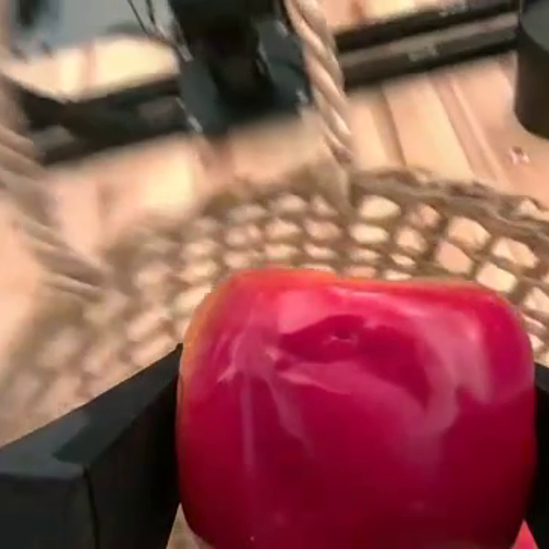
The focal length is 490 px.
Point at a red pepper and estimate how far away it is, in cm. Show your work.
Pixel: (357, 406)
Opposite edges: (179, 409), (532, 409)
Apparent size = 532 − 179 = 353 px
True size ≈ 5.6 cm
Depth = focal length × true size / apparent size = 490 × 5.6 / 353 = 7.8 cm
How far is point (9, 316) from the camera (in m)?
0.425
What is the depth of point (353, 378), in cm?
7.2
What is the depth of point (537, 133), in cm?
44.7
